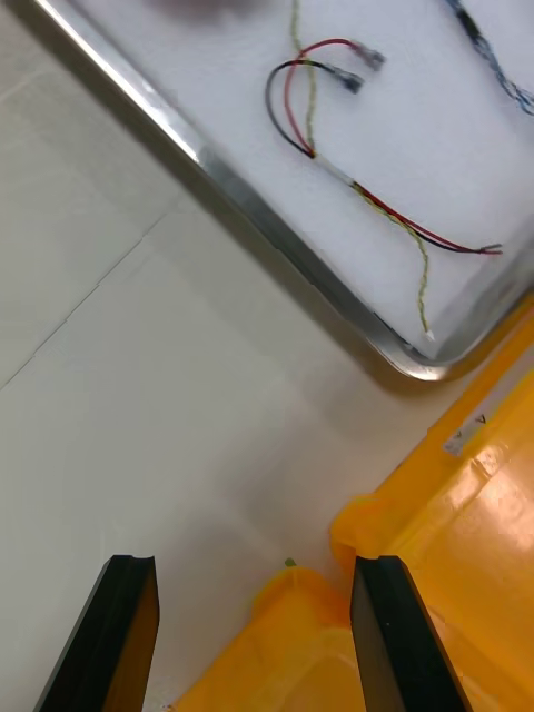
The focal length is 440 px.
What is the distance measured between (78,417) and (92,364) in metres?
0.029

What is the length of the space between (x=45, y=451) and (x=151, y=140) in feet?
0.565

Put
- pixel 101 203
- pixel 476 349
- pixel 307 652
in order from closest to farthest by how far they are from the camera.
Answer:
pixel 307 652 < pixel 101 203 < pixel 476 349

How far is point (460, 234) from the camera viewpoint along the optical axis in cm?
26.5

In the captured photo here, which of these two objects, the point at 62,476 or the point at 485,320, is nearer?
the point at 62,476

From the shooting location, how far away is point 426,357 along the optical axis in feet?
0.869

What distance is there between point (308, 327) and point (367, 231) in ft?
0.220

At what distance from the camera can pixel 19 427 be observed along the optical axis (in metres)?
0.227

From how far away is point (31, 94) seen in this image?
0.706 ft

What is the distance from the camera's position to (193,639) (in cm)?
24.9

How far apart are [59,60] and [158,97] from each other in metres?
0.050

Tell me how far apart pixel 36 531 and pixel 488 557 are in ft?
0.904

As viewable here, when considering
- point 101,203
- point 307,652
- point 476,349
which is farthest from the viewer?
point 476,349

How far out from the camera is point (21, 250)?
22.1cm

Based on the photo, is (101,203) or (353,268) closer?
(101,203)

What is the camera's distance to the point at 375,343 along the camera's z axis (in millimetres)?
252

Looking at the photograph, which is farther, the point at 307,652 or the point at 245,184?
the point at 245,184

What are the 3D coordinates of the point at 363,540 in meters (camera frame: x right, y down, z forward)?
(0.055, 0.097, 0.229)

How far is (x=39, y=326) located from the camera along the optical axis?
0.225m

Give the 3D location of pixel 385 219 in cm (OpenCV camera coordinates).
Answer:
(7.5, -8.0, 25.6)

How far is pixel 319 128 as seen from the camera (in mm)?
245

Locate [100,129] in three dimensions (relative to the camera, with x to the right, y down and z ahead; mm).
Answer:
(-80, -115, 222)

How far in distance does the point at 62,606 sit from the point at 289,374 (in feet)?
0.586
